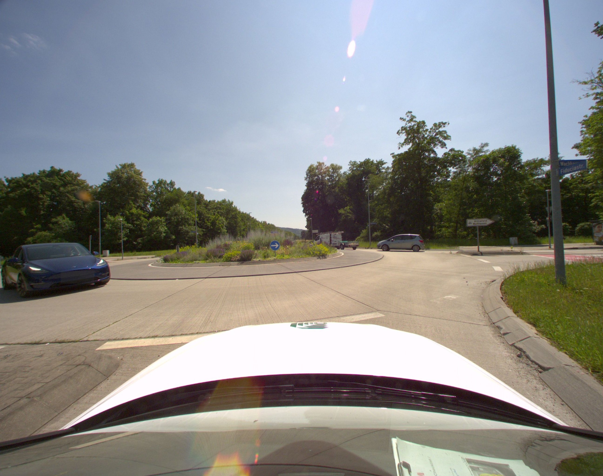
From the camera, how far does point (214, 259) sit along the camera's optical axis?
1222cm

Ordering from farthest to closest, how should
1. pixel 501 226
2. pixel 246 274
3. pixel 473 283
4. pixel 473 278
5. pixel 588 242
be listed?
pixel 501 226 > pixel 588 242 > pixel 246 274 > pixel 473 278 > pixel 473 283

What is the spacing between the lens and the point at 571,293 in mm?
4933

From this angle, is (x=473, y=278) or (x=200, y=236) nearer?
(x=473, y=278)

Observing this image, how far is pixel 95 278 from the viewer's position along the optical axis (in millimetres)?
7752

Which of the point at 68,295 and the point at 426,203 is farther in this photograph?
the point at 426,203

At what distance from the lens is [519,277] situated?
18.8ft

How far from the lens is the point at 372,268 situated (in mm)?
9879

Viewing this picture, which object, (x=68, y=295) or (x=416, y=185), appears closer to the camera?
(x=68, y=295)

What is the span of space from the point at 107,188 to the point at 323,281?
5431 centimetres

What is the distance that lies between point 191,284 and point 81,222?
53.8 meters

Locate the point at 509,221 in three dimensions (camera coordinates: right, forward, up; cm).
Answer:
(2592, 2873, 196)

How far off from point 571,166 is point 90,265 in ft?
47.1

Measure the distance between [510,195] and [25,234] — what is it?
248ft

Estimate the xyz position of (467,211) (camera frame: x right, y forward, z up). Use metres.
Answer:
(22.13, 30.89, 3.37)

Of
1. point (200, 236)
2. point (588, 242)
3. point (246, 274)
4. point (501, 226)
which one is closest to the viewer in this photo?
point (246, 274)

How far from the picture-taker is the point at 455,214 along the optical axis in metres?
36.5

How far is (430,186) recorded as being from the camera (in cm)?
3451

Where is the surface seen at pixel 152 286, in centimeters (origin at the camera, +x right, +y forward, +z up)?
(-497, 734, -161)

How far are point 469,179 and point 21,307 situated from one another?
4567 cm

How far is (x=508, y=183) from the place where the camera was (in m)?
28.3

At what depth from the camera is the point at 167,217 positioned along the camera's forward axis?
45.5 meters

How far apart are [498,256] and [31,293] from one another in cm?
2130
